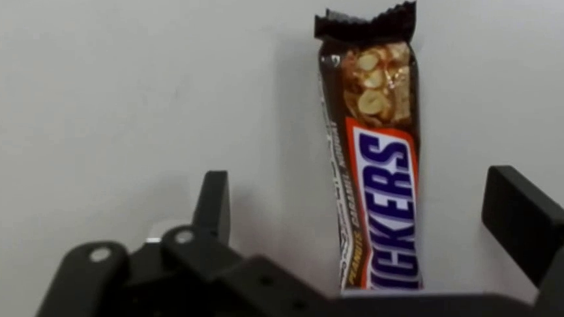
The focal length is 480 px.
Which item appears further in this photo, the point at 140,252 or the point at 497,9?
the point at 497,9

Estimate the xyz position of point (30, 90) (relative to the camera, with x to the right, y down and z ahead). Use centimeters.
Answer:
(-8.5, -2.3, 15.7)

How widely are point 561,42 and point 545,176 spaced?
51 mm

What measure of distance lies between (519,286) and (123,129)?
166 mm

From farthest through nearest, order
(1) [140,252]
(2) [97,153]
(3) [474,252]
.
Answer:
(3) [474,252] → (2) [97,153] → (1) [140,252]

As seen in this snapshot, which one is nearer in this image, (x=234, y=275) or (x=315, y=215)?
(x=234, y=275)

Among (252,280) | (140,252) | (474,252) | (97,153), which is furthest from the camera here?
(474,252)

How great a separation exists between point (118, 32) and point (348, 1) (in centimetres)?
7.9

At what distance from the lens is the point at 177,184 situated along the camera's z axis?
0.560 ft

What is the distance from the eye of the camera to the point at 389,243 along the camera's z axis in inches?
6.14

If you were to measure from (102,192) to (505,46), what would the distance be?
6.08 inches

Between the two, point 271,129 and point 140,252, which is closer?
point 140,252

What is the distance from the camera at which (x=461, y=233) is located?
0.189 m

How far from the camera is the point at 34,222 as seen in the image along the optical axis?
0.168 metres

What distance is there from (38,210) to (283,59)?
0.334 feet

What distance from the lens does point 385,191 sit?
152 mm

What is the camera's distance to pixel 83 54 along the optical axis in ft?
0.514

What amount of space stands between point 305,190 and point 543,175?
0.304 feet

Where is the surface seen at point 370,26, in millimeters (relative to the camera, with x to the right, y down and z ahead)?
(27, -41, 147)

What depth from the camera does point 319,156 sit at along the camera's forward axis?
17.5cm

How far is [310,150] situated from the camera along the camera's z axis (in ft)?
0.570

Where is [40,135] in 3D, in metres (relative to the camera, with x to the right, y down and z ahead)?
(-0.083, -0.008, 0.161)

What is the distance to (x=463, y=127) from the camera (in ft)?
0.586
